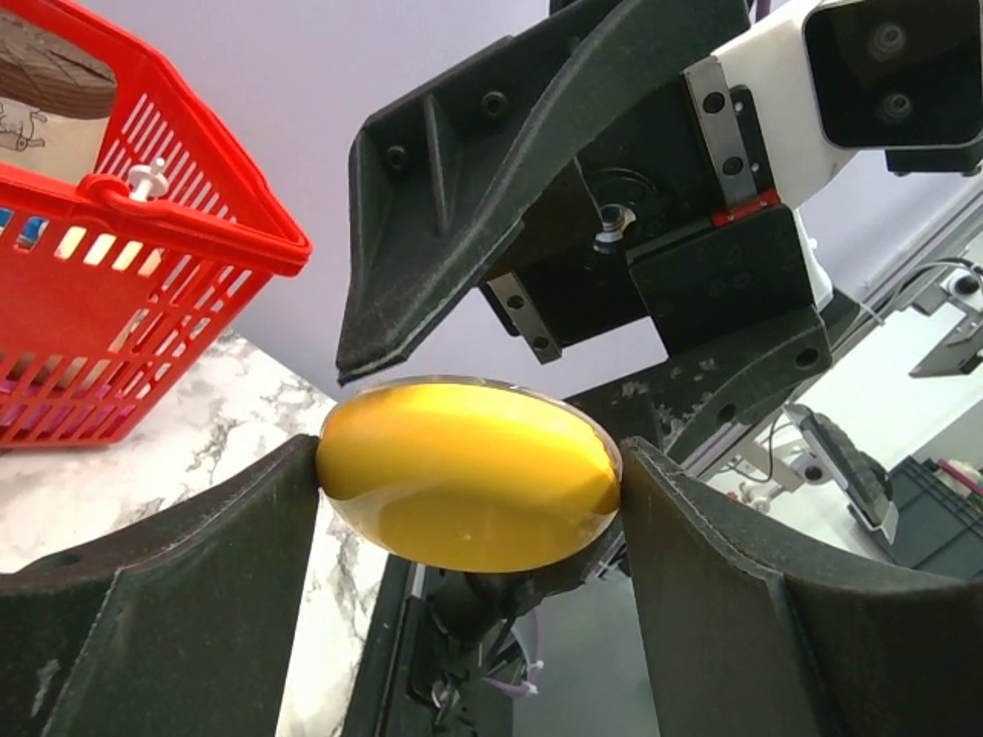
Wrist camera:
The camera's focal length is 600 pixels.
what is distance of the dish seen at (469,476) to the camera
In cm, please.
around 11.7 cm
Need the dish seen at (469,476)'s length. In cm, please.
around 6.6 cm
